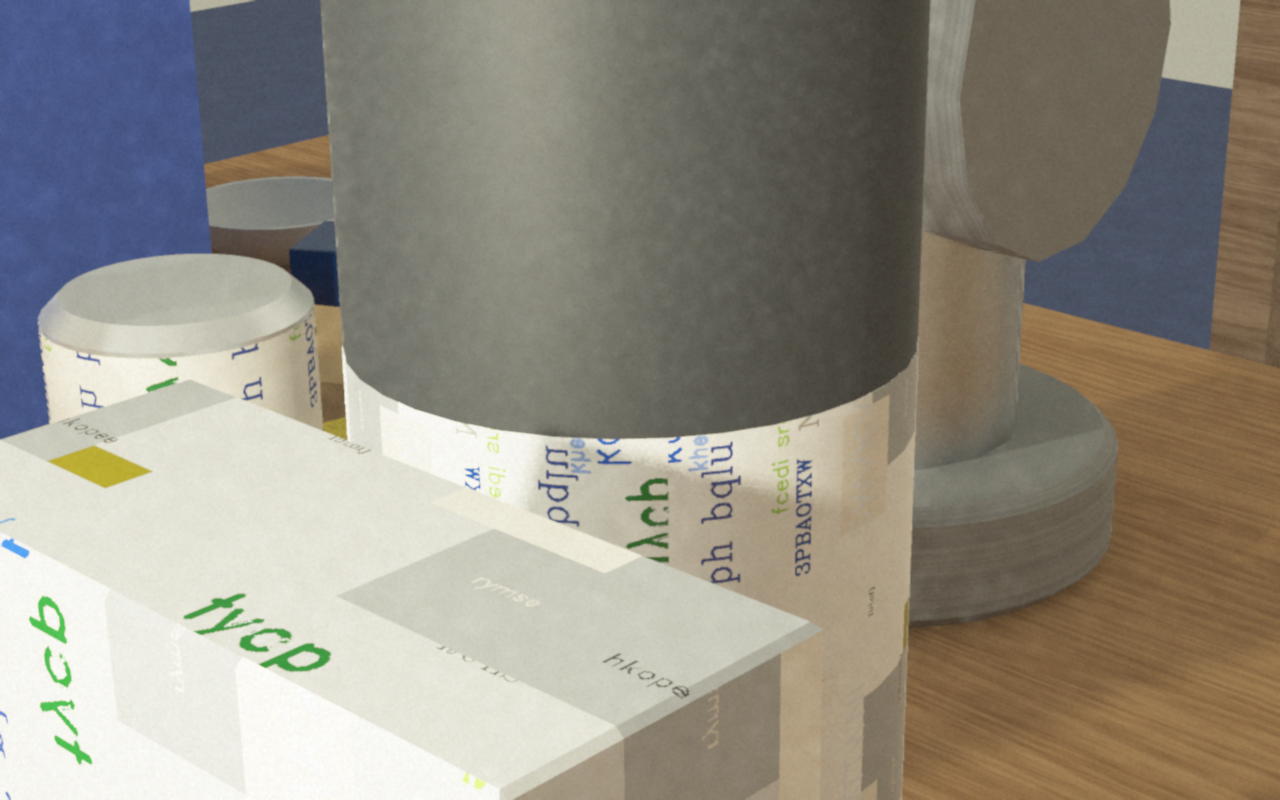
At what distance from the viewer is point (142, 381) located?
1.322ft

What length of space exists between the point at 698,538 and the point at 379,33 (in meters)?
0.081

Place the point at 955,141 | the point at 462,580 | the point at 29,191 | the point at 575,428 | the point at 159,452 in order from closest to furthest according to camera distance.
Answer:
the point at 462,580 → the point at 159,452 → the point at 575,428 → the point at 955,141 → the point at 29,191

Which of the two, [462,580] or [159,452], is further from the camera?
[159,452]

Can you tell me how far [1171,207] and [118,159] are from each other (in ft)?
12.234

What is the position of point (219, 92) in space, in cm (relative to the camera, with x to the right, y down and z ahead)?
(-99.9, -73.0, 515.6)

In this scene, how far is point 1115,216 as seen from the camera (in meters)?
4.106

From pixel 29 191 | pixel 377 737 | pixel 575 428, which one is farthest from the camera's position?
pixel 29 191

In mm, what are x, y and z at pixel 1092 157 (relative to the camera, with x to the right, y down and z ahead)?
(119, -64, 570)

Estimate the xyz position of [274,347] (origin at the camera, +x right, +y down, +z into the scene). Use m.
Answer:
(-0.069, -0.010, 0.412)

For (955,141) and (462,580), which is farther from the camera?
(955,141)

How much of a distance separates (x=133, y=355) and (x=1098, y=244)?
3669 millimetres

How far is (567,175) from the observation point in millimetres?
281

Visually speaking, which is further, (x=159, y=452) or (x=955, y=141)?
(x=955, y=141)

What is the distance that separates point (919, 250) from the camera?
31.8 centimetres

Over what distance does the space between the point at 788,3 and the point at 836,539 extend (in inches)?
3.10

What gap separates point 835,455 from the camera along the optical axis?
1.003 feet

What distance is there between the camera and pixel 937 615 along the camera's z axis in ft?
1.878

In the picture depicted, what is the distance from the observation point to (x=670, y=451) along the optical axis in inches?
11.57

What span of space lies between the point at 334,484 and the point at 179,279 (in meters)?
0.230

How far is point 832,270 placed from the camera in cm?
29.5

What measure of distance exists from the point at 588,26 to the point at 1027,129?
288 millimetres

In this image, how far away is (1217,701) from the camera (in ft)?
1.766
